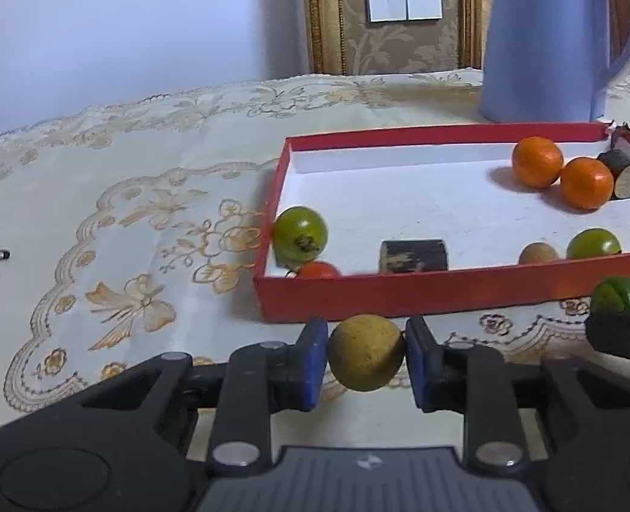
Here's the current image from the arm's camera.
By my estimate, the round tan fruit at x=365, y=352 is 13 centimeters from the camera.
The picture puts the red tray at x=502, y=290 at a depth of 22 centimeters.
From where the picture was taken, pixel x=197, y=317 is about 26 centimeters away.
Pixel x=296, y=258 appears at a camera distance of 27 centimeters.
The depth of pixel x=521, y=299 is 23 centimeters.
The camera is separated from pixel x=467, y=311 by 24 centimeters.
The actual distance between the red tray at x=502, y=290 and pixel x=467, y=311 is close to 2 centimeters.
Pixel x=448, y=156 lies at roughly 37 centimeters from the camera.
